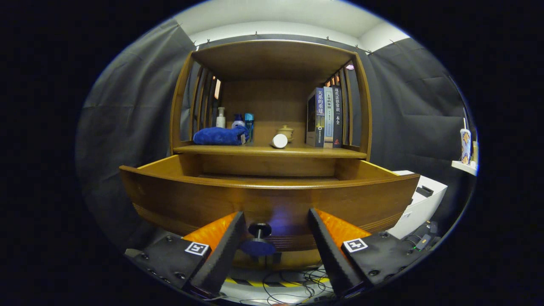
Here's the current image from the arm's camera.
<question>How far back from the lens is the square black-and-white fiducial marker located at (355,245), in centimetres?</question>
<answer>6.4</answer>
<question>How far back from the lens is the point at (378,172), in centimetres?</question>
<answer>24.7</answer>
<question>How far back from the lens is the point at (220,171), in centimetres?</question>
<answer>48.5</answer>
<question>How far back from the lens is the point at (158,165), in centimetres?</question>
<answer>23.8</answer>
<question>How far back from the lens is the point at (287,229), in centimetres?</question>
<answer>15.5</answer>
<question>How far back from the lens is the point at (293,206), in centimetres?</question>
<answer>14.9</answer>
